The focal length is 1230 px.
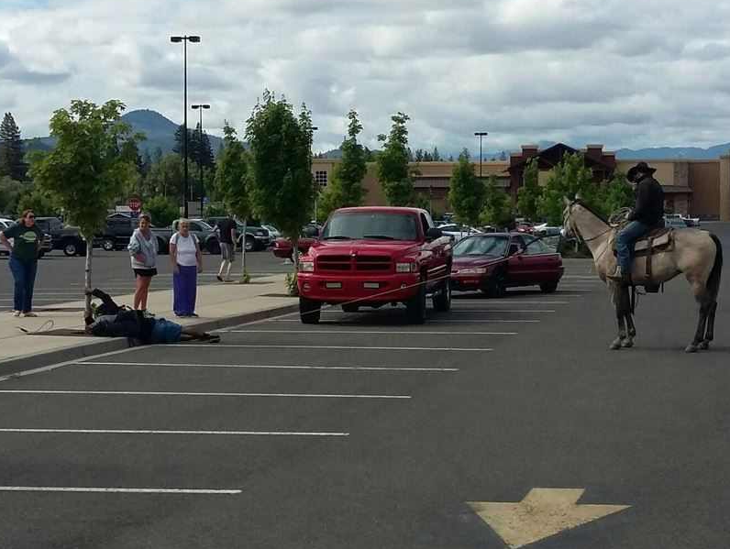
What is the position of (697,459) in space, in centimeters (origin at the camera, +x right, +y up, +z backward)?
(248, -138, -918)

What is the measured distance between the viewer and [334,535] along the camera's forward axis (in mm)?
7045

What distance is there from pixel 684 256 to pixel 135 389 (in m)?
7.71

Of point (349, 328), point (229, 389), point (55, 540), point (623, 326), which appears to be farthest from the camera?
point (349, 328)

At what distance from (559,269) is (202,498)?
79.4 feet

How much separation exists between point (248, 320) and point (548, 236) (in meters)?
40.2

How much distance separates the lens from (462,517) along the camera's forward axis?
7.47m

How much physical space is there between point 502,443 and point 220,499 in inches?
112

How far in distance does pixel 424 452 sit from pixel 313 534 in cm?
265

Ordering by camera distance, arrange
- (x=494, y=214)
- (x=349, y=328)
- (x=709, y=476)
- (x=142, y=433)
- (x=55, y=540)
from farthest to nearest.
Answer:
(x=494, y=214) → (x=349, y=328) → (x=142, y=433) → (x=709, y=476) → (x=55, y=540)

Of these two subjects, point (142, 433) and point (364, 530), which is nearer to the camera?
point (364, 530)

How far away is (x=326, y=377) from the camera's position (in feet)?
47.1

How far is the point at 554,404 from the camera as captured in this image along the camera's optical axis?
11993 mm

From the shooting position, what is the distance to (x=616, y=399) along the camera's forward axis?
12.3 m

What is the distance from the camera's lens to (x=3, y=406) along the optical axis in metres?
12.2

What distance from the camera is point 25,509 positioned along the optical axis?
7816 millimetres

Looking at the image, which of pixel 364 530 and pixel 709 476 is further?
pixel 709 476

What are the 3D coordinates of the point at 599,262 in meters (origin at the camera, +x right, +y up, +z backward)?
(3.30, 0.17, -17.28)

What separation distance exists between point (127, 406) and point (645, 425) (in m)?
5.02

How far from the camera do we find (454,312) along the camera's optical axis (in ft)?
81.4

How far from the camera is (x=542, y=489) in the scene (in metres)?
8.21

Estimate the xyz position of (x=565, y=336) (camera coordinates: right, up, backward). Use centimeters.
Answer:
(312, -97, -1913)

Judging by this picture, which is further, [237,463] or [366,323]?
[366,323]
